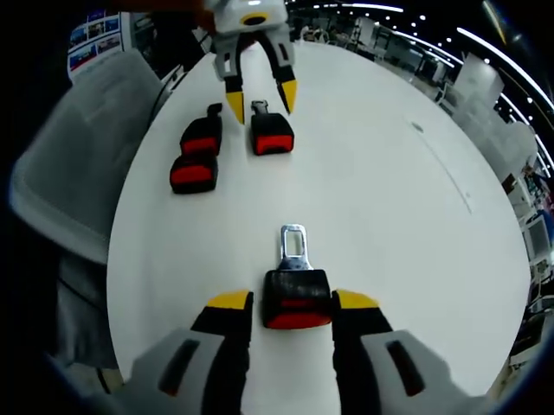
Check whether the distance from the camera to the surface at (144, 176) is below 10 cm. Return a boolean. false
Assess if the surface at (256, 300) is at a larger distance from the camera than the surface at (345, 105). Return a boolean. false
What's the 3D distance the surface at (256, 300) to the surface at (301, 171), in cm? The real-world distance between the surface at (256, 300) and the surface at (301, 171) is approximately 15.0 cm.
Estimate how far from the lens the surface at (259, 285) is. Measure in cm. In camera coordinates, the surface at (259, 285) has a depth of 14.5 cm.
